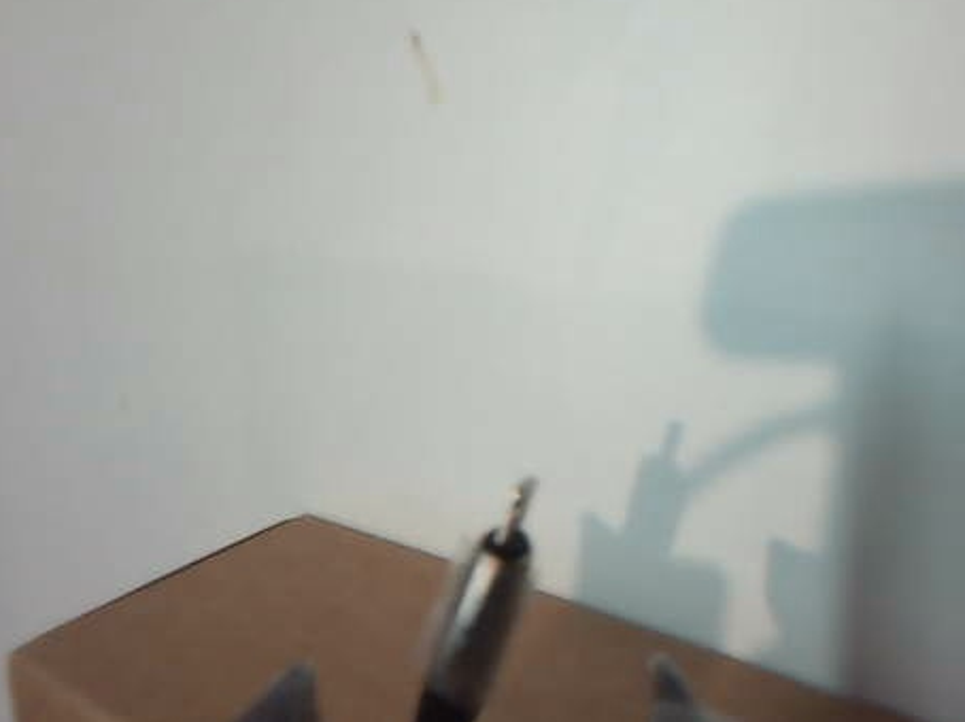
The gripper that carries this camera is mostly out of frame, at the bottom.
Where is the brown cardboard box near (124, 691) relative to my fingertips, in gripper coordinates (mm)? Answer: left by 63 / down by 49 / forward by 41
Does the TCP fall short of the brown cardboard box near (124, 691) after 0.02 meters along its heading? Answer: yes
